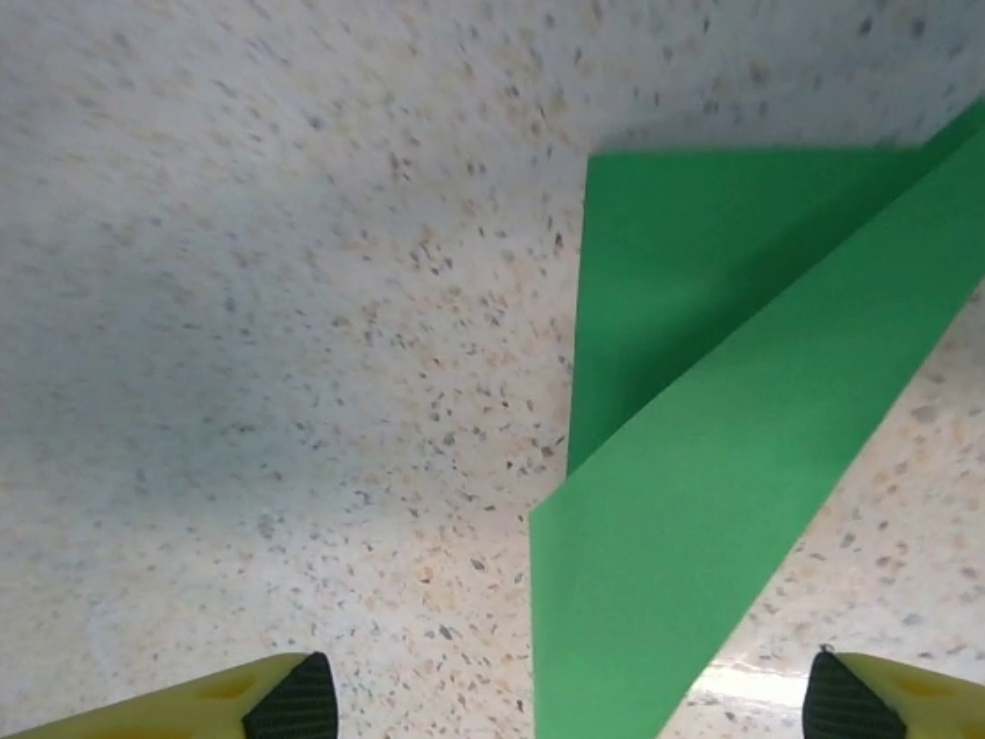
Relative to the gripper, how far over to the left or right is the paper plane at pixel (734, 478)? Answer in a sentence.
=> To line the gripper up with the paper plane at pixel (734, 478), it needs to move 0.031 m to the right.
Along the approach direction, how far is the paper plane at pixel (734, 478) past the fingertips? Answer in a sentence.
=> Along the gripper's pointing direction, the paper plane at pixel (734, 478) lies ahead of the fingertips by 0.045 m.
